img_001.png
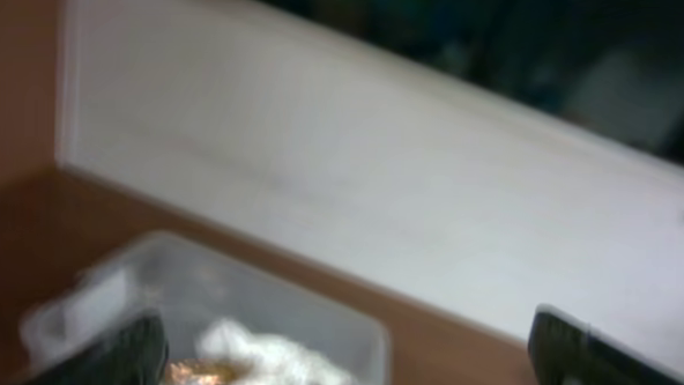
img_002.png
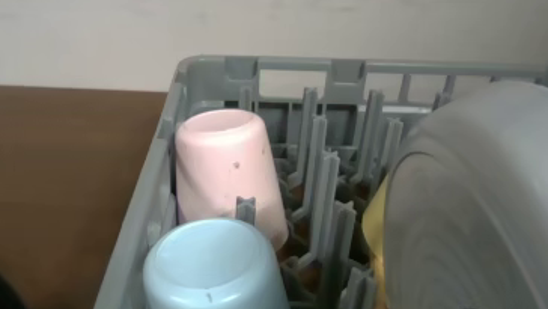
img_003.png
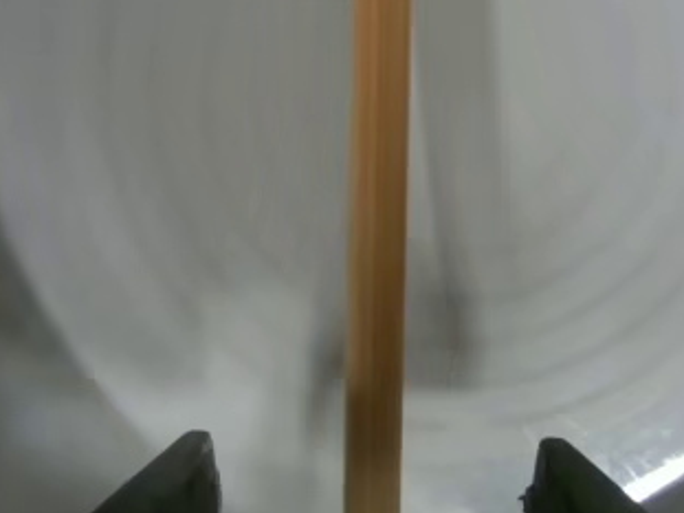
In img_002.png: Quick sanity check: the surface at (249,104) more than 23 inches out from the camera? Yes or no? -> no
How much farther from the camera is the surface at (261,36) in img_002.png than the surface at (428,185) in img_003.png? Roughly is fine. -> 19 inches
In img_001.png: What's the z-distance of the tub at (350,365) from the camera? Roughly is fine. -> 19 inches
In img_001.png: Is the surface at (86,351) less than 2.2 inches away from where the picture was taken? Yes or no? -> no
